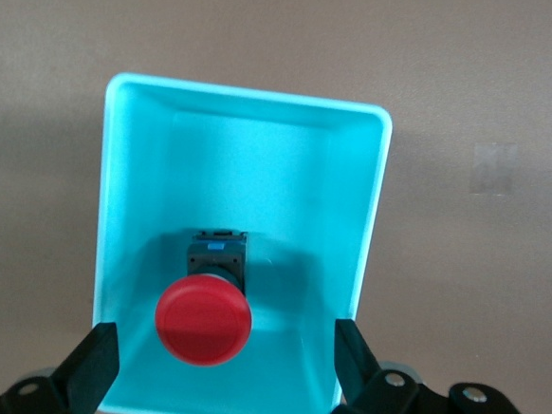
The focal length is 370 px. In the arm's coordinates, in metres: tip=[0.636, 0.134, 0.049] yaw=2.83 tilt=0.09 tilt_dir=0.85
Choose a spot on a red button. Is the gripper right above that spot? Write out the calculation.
Red button: at (203, 313)
Spot straight below the gripper: (228, 329)
Error right in the image ≈ -0.008 m
Error up in the image ≈ 0.018 m
Image right, in the arm's axes = (cos(yaw), sin(yaw)) = (cos(2.83), sin(2.83)) = (-0.952, 0.307)
Image up, in the arm's axes = (-sin(yaw), cos(yaw)) = (-0.307, -0.952)
Move = error right · image right + error up · image up = -0.008 · (-0.952, 0.307) + 0.018 · (-0.307, -0.952) = (0.002, -0.020) m
New position = tip + move = (0.636, 0.134) + (0.002, -0.020) = (0.638, 0.114) m
Distance to move = √(0.002² + (-0.020)²) = 0.02010 m
Lined up (within 0.02 m)? 0.02010 ≥ 0.02, so no
